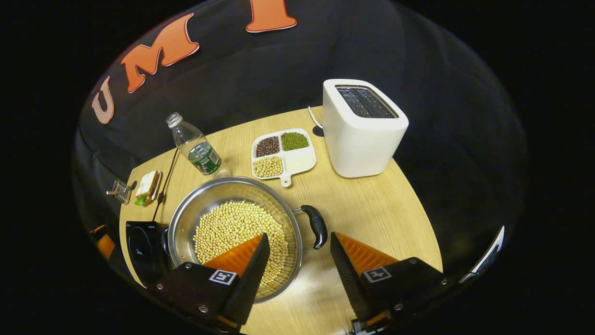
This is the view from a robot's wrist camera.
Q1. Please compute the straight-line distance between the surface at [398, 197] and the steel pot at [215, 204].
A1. 15.7 in

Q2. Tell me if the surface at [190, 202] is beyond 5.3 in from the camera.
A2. Yes

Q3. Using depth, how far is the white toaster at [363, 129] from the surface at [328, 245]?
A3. 8.8 in

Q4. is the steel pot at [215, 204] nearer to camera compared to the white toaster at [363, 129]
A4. No

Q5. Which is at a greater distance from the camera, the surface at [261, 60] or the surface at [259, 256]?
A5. The surface at [261, 60]

